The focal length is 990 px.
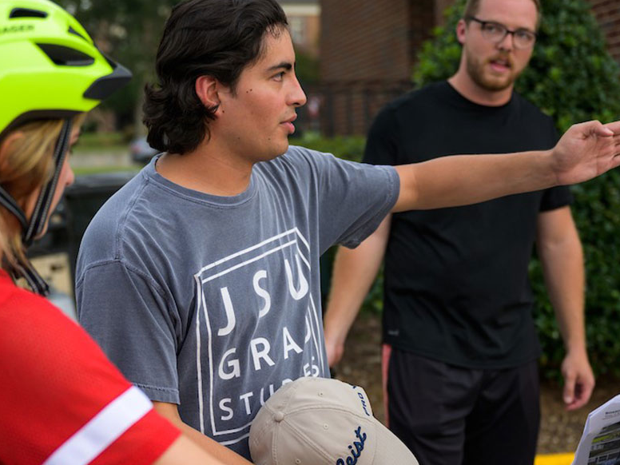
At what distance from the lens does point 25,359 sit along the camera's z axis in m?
1.28

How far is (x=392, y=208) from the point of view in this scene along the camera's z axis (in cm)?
276

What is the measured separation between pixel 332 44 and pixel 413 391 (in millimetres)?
12017

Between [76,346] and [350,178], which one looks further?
[350,178]

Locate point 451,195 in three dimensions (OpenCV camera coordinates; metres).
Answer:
(0.39, -0.10, 2.77)

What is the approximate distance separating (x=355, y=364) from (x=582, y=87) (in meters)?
2.79

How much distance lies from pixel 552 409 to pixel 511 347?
9.74 ft

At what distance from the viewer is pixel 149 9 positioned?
6336 cm

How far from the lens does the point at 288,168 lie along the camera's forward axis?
2.59 meters

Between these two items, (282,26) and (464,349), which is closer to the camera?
(282,26)

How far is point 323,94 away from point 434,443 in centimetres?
1015

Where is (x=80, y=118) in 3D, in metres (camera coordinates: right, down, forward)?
(-0.36, -0.18, 1.57)

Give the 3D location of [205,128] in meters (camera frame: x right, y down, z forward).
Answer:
(-0.25, -0.25, 2.34)

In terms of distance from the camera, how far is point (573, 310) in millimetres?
4048

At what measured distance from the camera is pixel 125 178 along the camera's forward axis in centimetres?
796

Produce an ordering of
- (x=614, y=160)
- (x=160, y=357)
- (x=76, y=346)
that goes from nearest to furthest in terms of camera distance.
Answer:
(x=76, y=346), (x=160, y=357), (x=614, y=160)

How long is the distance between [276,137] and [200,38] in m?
0.29

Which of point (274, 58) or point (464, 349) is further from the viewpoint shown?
point (464, 349)

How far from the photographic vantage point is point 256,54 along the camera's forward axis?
7.59 feet

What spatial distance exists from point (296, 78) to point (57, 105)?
3.29 ft

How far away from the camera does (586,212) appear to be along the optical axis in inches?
247

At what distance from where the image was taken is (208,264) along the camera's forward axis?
221cm

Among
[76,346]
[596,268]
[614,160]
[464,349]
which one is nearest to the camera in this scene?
[76,346]
